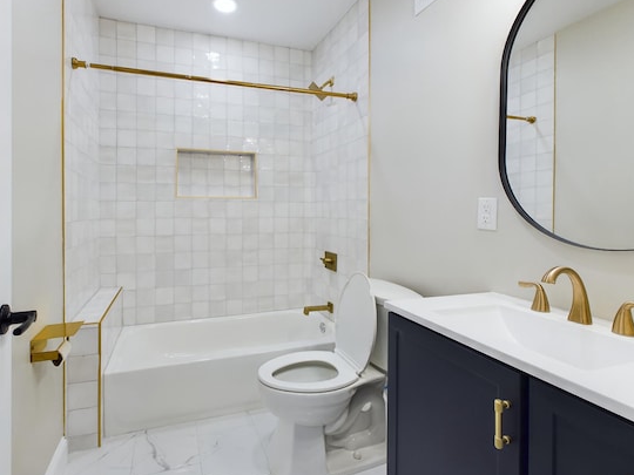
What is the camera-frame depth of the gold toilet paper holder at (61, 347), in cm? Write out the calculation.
Edges: (30, 362), (83, 322)
Actual size across the view ≈ 24.8 cm
Size in the image = √((83 − 30)² + (362 − 322)²) = 66 px
Focal length ≈ 350 px
Distance from the camera = focal length × actual size / size in the image = 350 × 24.8 / 66 = 131.5 cm
